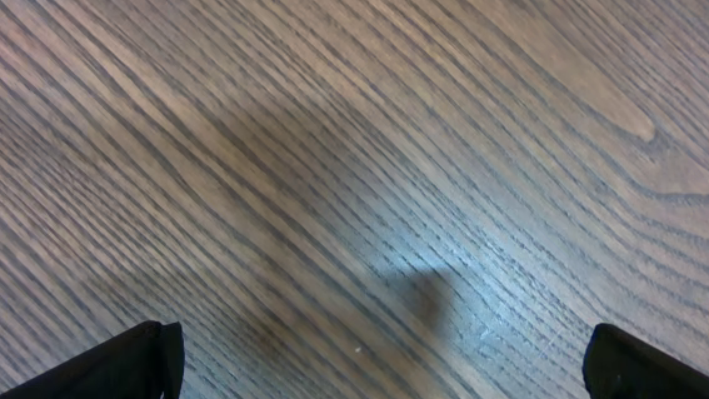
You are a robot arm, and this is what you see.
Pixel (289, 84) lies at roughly 15 centimeters from the camera.
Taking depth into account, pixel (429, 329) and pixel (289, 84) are 11 centimeters apart.
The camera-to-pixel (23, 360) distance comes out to 14 centimeters.
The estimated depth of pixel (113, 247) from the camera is 14 centimeters.
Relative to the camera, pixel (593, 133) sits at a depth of 16 centimeters.
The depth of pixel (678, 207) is 16 centimeters.
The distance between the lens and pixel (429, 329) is 15 centimeters.
